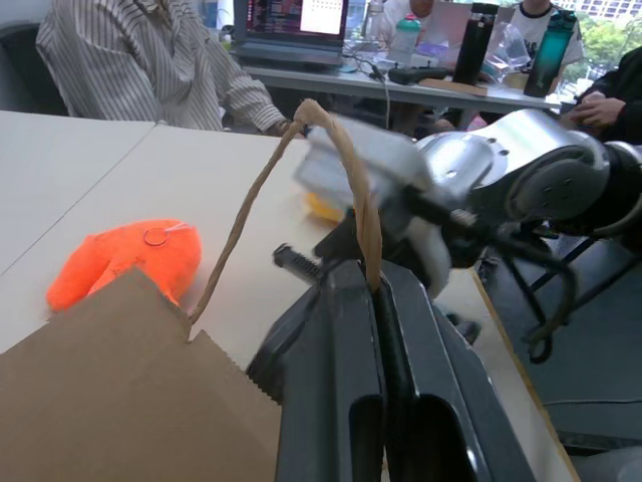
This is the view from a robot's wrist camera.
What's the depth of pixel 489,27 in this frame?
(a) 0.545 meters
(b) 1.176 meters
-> b
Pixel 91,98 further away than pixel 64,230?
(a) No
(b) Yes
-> b
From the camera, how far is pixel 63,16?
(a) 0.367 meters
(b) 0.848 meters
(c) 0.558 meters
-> b
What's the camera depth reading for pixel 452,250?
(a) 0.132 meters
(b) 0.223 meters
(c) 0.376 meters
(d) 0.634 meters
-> b
